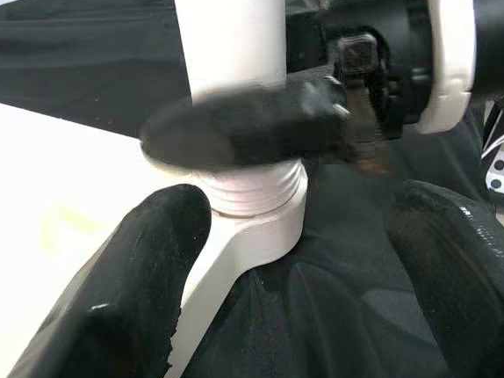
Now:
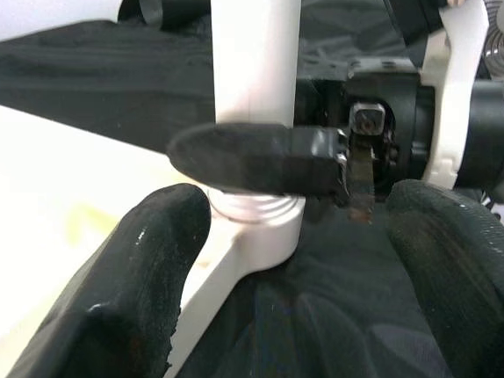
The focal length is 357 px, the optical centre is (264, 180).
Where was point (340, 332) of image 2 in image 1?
[336, 303]
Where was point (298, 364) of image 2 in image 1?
[293, 339]
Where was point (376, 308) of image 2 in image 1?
[372, 276]
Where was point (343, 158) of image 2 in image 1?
moved
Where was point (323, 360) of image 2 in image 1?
[319, 334]
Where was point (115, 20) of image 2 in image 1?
out of view
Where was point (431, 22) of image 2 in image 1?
out of view
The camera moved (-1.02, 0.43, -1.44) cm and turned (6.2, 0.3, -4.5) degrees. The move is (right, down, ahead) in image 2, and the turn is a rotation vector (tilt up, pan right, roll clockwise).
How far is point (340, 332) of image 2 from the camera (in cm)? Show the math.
Same point in image 1: (336, 303)
Lens distortion: small
Corrected for the turn = (336, 303) rotated by (-6.2, -0.3, 4.5) degrees = (325, 353)
Parallax in y = 353 - 332 = 21 px
Pixels from centre = 353 - 180 = 173 px
Depth = (focal length · move down - pixels from centre · move ahead) / parallax = (357 · 0.43 - 173 · (-1.44)) / 21 = (153.51 - (-249.12)) / 21 = 402.63 / 21 = 19.2 cm
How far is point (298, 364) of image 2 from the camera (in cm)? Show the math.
Same point in image 1: (293, 339)
Lens distortion: small
Corrected for the turn = (293, 339) rotated by (-6.2, -0.3, 4.5) degrees = (278, 390)
Parallax in y = 390 - 364 = 26 px
Pixels from centre = 390 - 180 = 210 px
Depth = (focal length · move down - pixels from centre · move ahead) / parallax = (357 · 0.43 - 210 · (-1.44)) / 26 = (153.51 - (-302.4)) / 26 = 455.91 / 26 = 17.5 cm
